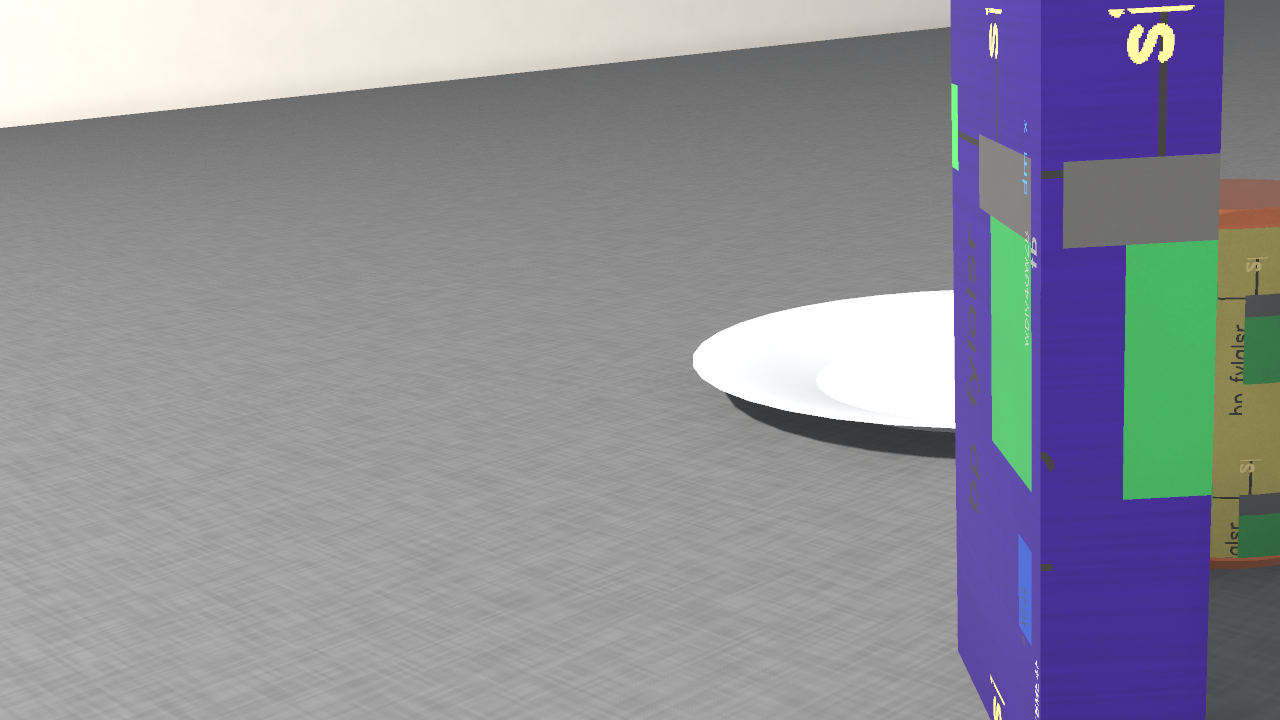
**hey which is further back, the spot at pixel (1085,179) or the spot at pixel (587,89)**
The spot at pixel (587,89)

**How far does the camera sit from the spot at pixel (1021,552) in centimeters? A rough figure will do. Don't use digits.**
Thirty-six centimetres

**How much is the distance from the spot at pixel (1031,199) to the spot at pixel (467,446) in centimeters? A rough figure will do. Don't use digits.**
Thirty-eight centimetres

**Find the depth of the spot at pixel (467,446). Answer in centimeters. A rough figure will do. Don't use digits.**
Sixty-seven centimetres

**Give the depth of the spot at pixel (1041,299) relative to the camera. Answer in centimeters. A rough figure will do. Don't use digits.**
Thirty-three centimetres

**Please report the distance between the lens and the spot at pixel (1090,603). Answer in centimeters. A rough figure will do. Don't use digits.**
Thirty-four centimetres

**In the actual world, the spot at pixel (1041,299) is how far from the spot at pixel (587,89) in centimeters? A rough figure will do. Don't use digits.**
Two hundred forty-three centimetres

